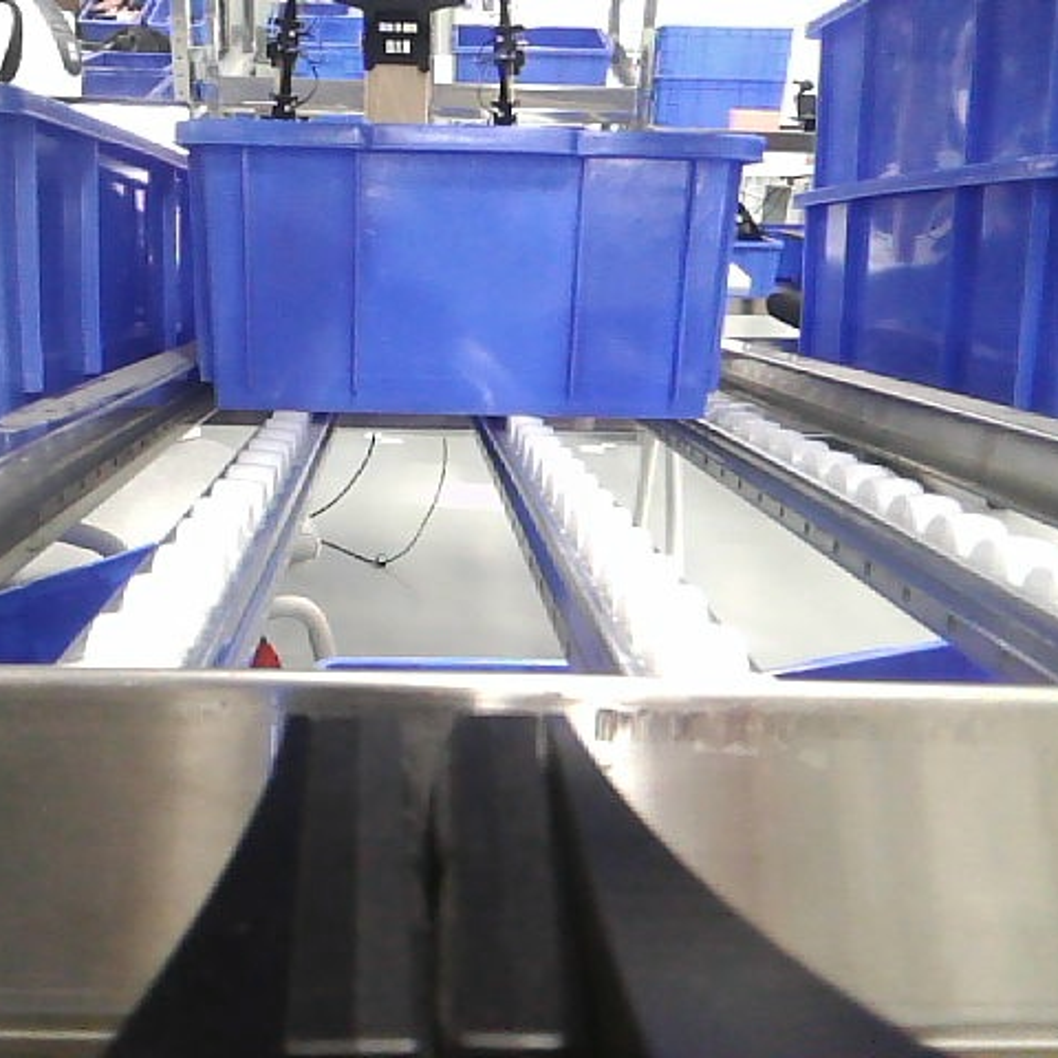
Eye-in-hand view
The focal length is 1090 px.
How about the blue bin at (x=424, y=270), does it exceed 280 millimetres across?
No.
From the camera, how far is the blue bin at (x=424, y=270)? Tell me briefly.
I'd say 675 millimetres.
Next: overall length of the blue bin at (x=424, y=270). Tell me briefly.
Estimated 326 millimetres.
